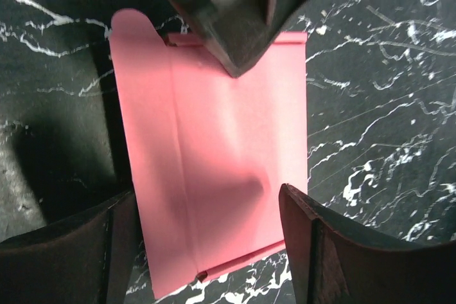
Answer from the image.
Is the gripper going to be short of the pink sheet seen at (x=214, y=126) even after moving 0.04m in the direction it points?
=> no
